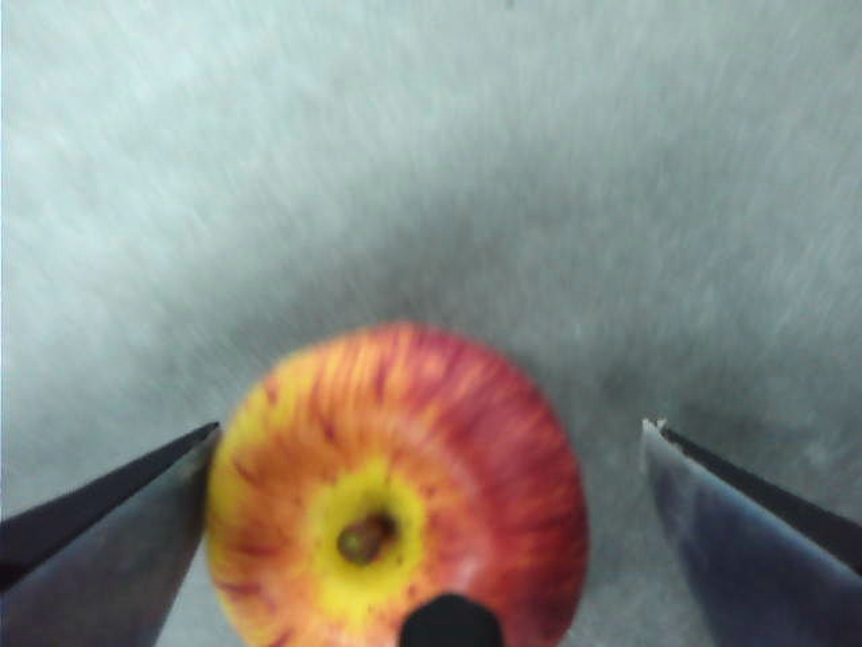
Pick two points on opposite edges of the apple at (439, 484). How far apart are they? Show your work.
Physical size ≈ 6.6 cm
Endpoints: (209, 484), (581, 484)
Size in pixels = 581 - 209 = 372 px
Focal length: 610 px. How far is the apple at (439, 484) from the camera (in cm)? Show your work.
Distance = focal length * physical size / size in pixels = 610 * 6.6 / 372 = 10.8 cm
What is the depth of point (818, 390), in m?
0.156
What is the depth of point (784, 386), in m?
0.157
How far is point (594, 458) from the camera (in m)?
0.157
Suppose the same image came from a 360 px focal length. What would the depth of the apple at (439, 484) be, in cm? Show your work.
Distance = focal length * physical size / size in pixels = 360 * 6.6 / 372 = 6.4 cm
